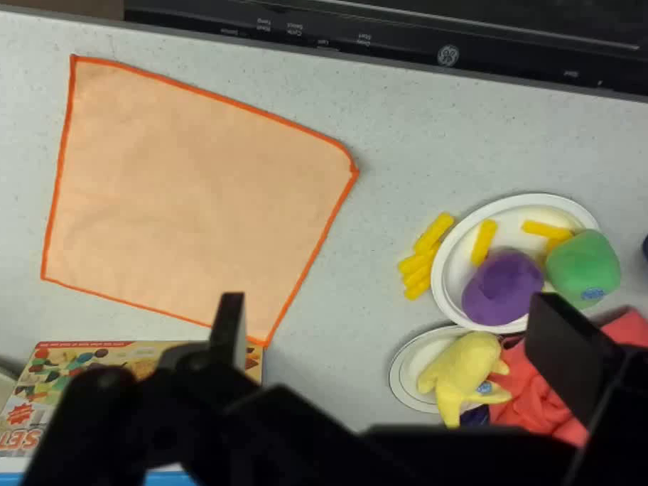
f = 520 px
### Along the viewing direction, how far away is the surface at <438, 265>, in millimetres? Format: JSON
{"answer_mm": 568}

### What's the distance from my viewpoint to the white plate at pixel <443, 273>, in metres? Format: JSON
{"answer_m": 0.572}

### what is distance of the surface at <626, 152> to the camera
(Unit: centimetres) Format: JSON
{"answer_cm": 52.2}

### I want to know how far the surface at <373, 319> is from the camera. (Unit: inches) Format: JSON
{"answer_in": 24.8}

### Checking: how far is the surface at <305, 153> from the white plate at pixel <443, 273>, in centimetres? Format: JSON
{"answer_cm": 19.9}

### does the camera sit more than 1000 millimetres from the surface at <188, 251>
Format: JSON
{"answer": false}

